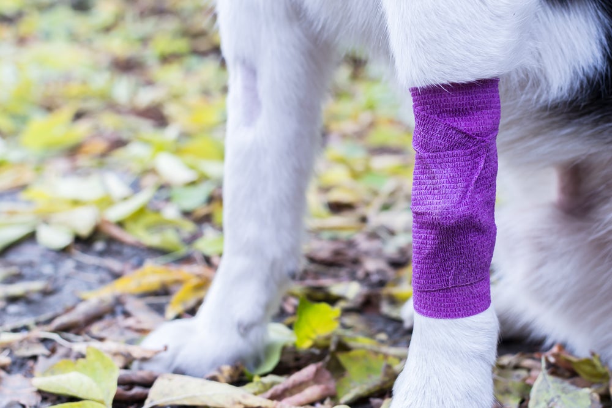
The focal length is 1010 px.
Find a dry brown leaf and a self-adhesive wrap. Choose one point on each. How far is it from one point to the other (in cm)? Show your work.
Dry brown leaf: pixel (82, 314), depth ≈ 70.3 cm
Self-adhesive wrap: pixel (454, 196), depth ≈ 52.2 cm
Offset in the image plane ≈ 24.5 cm
Depth offset = 70.3 − 52.2 = 18.1 cm
Total distance = √(offset in the image plane² + depth offset²) = √(24.5² + 18.1²) = 30.5 cm
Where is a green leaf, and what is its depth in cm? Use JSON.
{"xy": [158, 229], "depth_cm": 87.8}
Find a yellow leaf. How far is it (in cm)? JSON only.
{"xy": [142, 281], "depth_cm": 74.7}
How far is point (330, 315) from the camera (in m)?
0.64
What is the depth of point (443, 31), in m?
0.52
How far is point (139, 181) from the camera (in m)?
1.00
